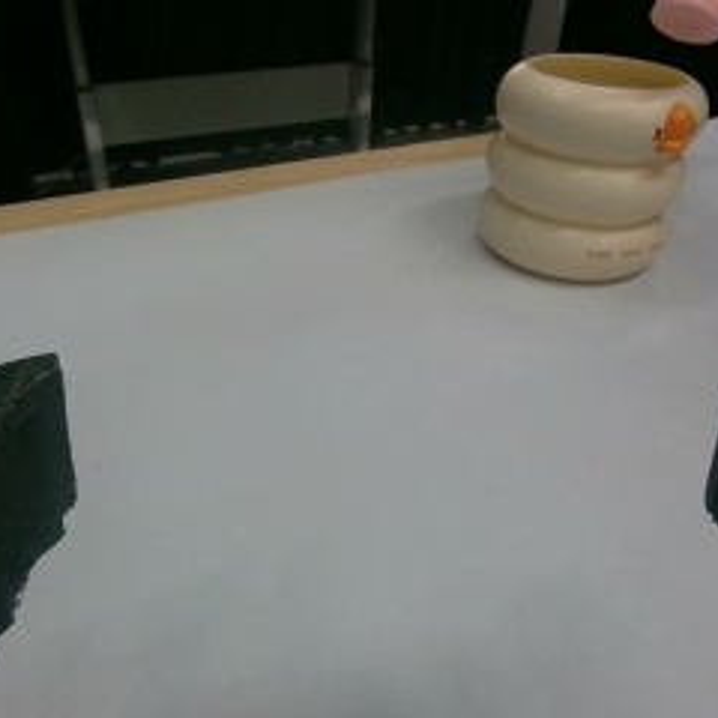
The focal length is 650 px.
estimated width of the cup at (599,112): 10 centimeters
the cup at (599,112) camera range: 30 centimeters
